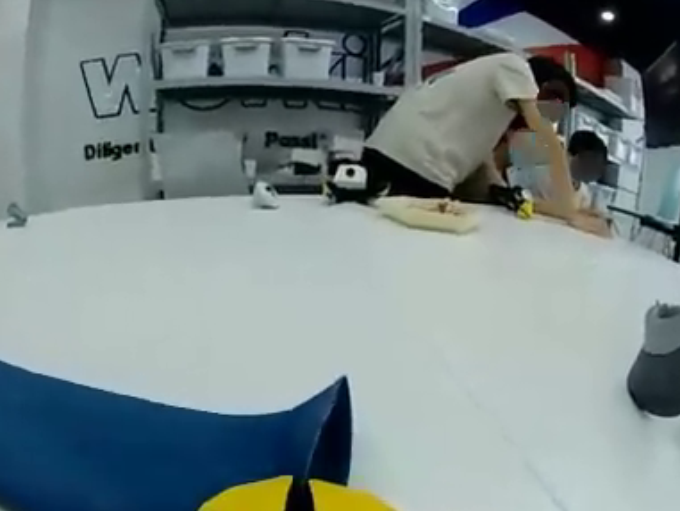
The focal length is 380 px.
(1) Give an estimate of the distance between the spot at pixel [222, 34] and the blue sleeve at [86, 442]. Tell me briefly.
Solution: Approximately 108 inches.
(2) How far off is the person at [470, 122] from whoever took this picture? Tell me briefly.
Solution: 43 inches from the camera.
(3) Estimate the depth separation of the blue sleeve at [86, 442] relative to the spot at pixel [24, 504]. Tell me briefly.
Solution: It's 2 inches farther away.
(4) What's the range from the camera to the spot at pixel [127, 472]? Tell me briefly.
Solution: I'd say 5 inches.
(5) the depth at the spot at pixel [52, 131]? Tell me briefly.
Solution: 78 inches or so.
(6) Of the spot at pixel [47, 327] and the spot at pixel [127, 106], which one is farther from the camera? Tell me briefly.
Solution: That's the spot at pixel [127, 106].
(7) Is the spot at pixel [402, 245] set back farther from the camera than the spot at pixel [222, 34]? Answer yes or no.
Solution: No.
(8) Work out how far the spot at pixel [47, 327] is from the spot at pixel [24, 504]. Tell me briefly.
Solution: ~8 inches
